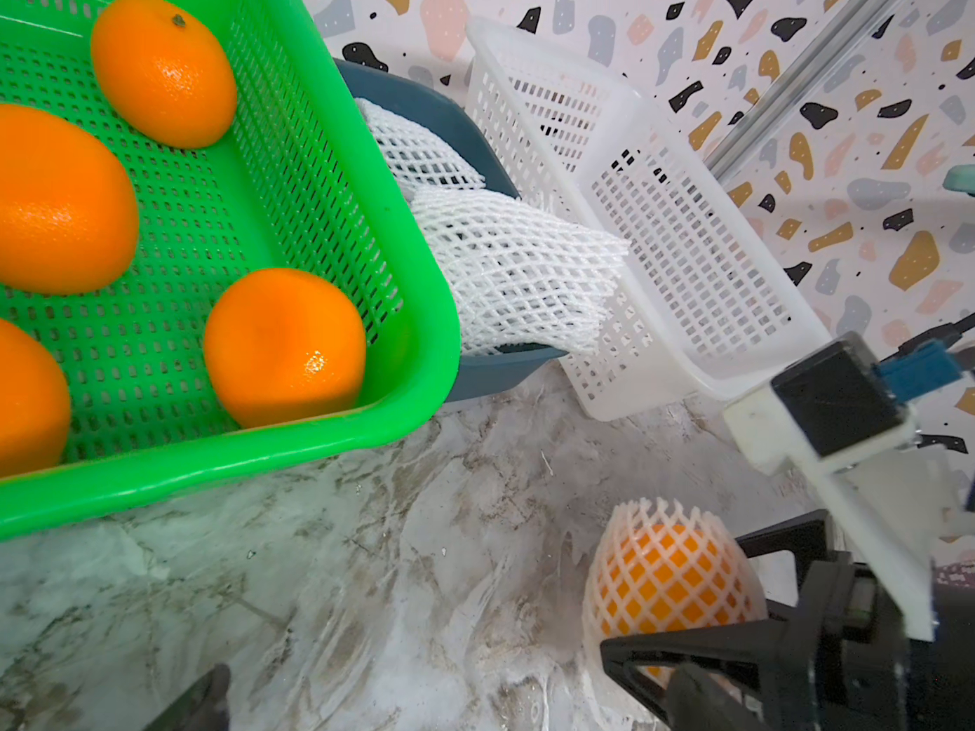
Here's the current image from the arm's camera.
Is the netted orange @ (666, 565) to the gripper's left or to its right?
right
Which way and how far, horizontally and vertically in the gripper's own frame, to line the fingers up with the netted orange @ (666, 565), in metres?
right 0.098, down 0.059
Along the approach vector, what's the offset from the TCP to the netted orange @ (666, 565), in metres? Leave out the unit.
0.099
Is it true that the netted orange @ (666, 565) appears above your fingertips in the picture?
yes
